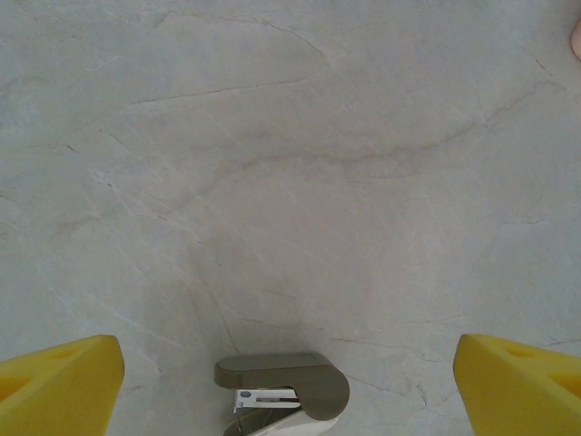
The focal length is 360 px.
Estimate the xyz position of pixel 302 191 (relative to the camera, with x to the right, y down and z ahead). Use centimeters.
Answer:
(1.0, -1.6, 20.9)

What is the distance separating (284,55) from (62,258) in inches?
6.63

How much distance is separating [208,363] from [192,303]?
0.033m

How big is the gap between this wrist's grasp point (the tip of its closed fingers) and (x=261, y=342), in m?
0.109

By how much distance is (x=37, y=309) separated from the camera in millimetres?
176

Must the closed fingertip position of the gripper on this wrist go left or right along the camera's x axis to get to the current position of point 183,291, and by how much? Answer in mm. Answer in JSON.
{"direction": "left", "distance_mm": 55}

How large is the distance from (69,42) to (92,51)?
12 millimetres

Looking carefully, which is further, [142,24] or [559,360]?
[142,24]

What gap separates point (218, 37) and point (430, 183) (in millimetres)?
157

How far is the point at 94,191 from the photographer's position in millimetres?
187

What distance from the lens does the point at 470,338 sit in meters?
0.087

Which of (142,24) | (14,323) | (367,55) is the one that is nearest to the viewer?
(14,323)

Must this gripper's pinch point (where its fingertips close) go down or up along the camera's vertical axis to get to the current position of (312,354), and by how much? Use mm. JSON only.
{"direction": "down", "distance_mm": 39}

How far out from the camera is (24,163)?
182 millimetres

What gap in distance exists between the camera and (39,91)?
18.7 centimetres

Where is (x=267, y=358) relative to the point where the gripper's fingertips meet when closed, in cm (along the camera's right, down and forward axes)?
(-1.0, 3.8, 9.5)

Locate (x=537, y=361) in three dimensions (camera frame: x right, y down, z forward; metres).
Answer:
(0.052, 0.029, 0.073)

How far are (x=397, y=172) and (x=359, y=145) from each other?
29mm

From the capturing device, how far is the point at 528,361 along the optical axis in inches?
2.86

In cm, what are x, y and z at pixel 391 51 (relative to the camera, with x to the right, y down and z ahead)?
(6.9, -10.9, 23.0)

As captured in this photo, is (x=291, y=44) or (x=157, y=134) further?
(x=291, y=44)

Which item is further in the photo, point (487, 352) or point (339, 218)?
point (339, 218)

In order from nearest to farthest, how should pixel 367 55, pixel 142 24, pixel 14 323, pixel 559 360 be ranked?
1. pixel 559 360
2. pixel 14 323
3. pixel 142 24
4. pixel 367 55

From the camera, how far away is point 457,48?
24.0 cm

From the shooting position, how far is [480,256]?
227 millimetres

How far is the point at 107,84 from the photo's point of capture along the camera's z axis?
0.636 feet

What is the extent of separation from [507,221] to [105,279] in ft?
0.809
